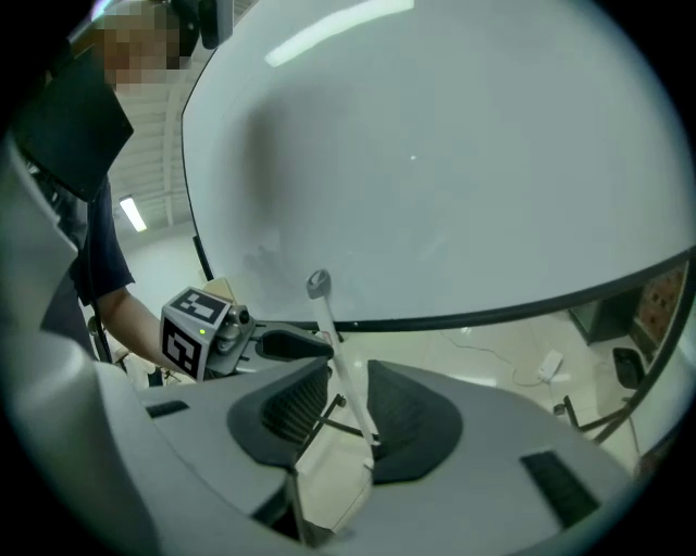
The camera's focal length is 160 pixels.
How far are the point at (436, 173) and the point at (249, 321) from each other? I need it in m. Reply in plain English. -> ~0.252 meters
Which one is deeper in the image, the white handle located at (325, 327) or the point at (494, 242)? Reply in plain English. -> The white handle located at (325, 327) is the farther one.
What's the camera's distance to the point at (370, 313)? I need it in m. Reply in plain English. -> Approximately 0.194 meters.
